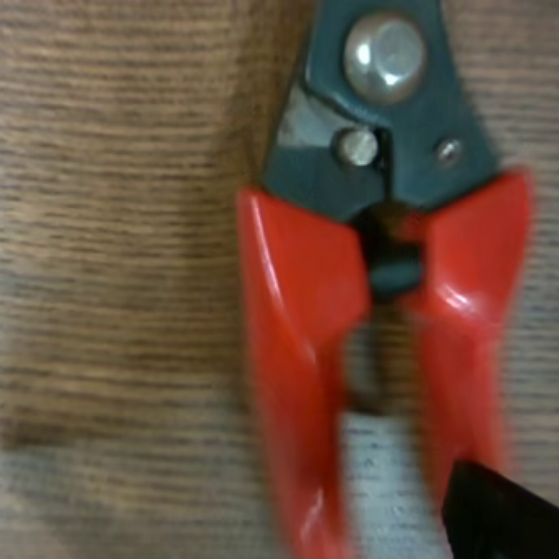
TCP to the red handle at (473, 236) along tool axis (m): 0.011
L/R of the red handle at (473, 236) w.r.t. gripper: right
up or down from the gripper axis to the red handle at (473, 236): up
